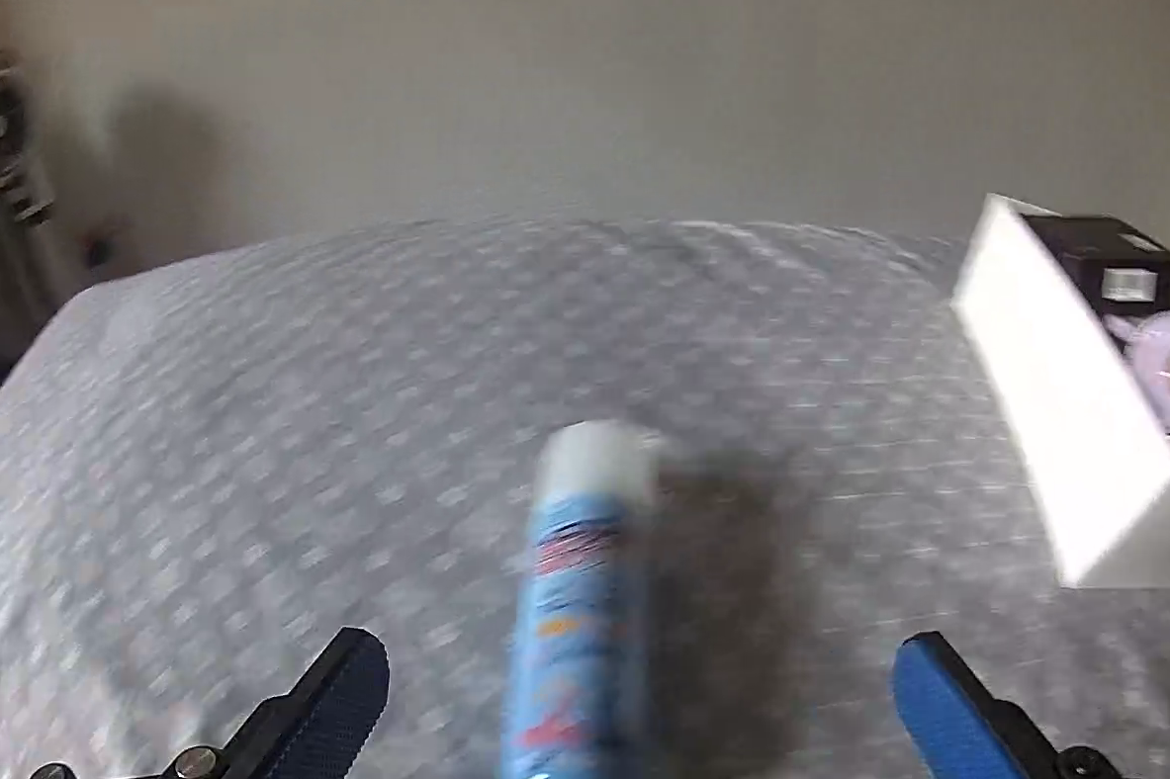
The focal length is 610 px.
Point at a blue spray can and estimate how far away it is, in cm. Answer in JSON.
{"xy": [574, 743], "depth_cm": 20.0}
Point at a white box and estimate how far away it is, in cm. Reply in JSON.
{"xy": [1128, 516], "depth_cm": 26.1}
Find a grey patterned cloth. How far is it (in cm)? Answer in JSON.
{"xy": [249, 454], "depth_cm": 34.4}
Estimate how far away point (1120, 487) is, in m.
0.27
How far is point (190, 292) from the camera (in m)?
0.47
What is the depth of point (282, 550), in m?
0.30
